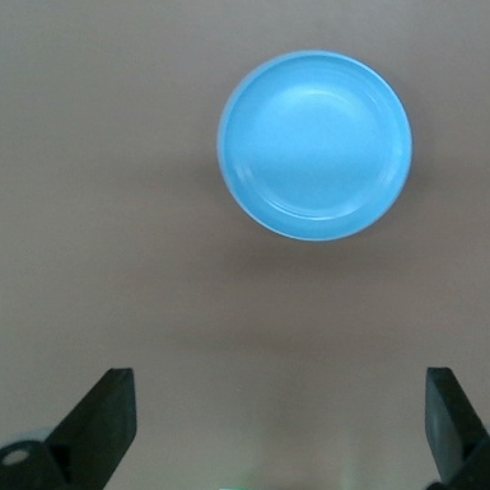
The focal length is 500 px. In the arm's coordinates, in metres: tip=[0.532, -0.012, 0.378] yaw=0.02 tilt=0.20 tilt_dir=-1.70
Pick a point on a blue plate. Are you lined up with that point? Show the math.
Blue plate: at (313, 129)
Going straight down, the gripper lands at: (313, 152)
Error right in the picture ≈ 0.000 m
Error up in the picture ≈ 0.025 m
Picture right, in the arm's axes = (cos(yaw), sin(yaw)) = (cos(0.02), sin(0.02)) = (1.000, 0.020)
Picture up, in the arm's axes = (-sin(yaw), cos(yaw)) = (-0.020, 1.000)
Move = error right · picture right + error up · picture up = 0.000 · (1.000, 0.020) + 0.025 · (-0.020, 1.000) = (-0.001, 0.025) m
Target = tip + move = (0.532, -0.012) + (-0.001, 0.025) = (0.531, 0.013) m
Distance to move = √((-0.001)² + 0.025²) = 0.025 m
Lined up (within 0.02 m)? 0.025 ≥ 0.02, so no
